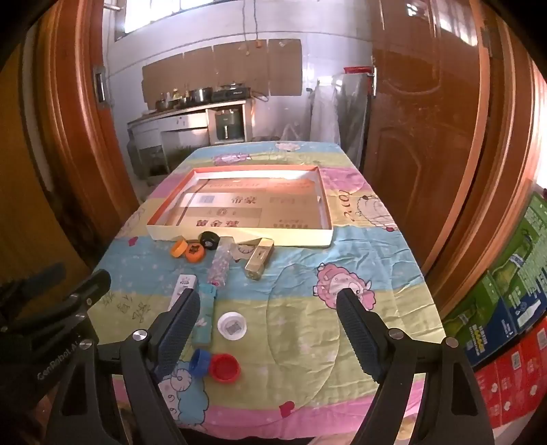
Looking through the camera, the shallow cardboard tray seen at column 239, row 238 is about 31 centimetres away.
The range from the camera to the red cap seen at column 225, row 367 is 17 centimetres.
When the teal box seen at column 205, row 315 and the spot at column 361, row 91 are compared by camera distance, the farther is the spot at column 361, row 91.
